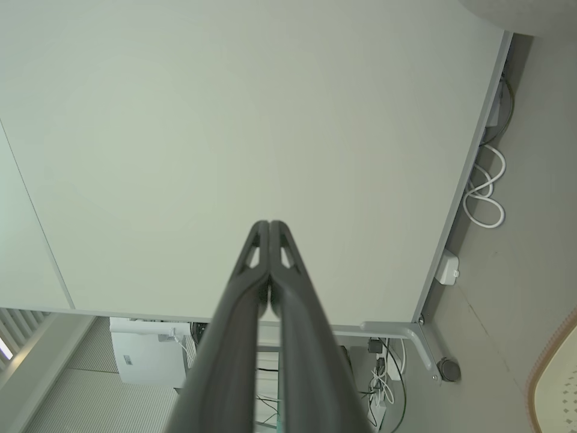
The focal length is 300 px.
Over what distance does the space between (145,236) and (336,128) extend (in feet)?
1.935

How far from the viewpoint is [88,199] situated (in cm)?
74.8

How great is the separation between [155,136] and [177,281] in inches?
17.81

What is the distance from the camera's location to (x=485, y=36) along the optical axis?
0.584 metres

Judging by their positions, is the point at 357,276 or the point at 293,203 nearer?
the point at 293,203

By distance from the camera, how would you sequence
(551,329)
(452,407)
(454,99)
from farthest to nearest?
(452,407)
(454,99)
(551,329)

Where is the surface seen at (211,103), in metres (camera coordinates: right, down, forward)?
(-0.170, -0.251, 0.638)

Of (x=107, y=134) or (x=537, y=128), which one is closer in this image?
(x=537, y=128)

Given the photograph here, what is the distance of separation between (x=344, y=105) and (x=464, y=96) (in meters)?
0.259

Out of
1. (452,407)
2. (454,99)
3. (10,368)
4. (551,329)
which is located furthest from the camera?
(10,368)

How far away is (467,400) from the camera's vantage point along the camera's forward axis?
0.793 m

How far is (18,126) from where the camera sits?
64.5 cm

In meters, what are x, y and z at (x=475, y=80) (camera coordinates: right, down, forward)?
(0.395, -0.286, 0.625)

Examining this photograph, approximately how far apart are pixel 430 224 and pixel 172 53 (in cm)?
74.5

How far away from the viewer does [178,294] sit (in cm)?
92.2

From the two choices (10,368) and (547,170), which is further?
(10,368)

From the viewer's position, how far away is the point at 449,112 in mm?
656

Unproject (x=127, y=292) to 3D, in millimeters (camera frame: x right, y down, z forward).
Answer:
(-519, 245, 918)

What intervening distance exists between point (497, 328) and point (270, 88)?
0.755 metres

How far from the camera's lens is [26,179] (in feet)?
2.347

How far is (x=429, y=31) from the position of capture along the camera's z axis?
1.900 feet

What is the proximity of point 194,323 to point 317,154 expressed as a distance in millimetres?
816

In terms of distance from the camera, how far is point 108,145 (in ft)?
2.225
